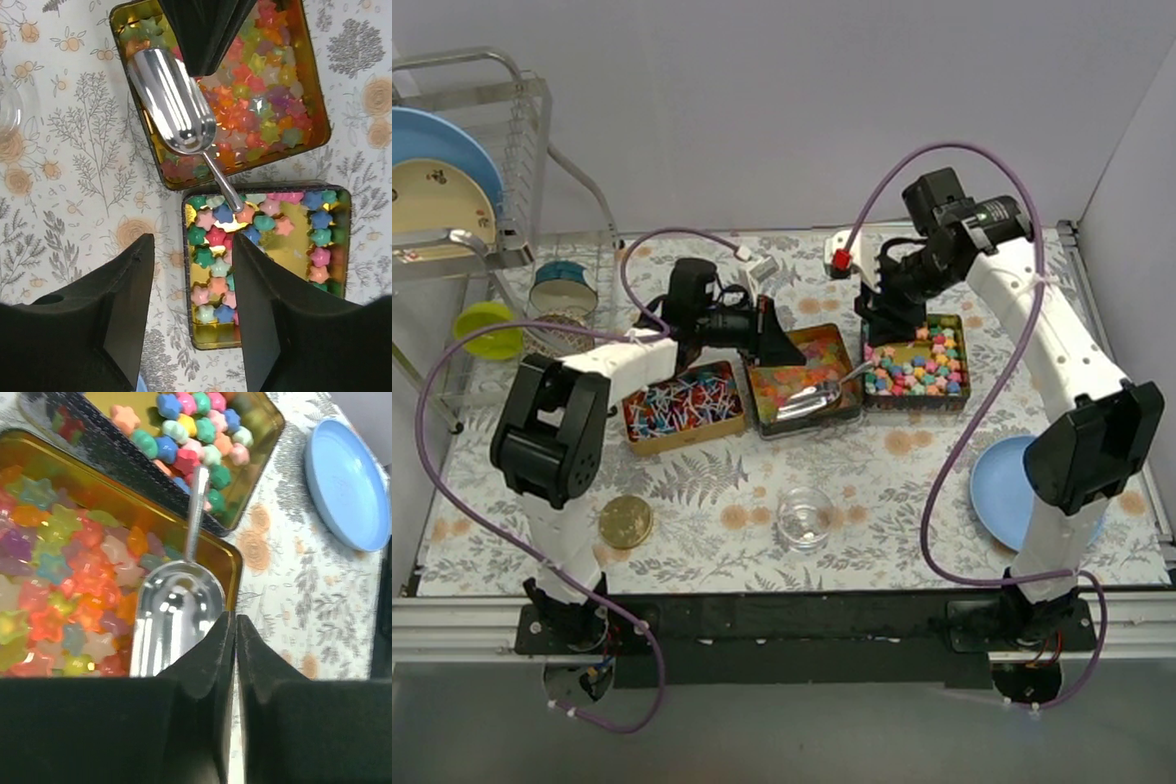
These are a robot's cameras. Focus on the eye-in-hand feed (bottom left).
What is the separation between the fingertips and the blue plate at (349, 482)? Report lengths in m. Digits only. 0.440
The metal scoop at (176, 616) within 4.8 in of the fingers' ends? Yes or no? yes
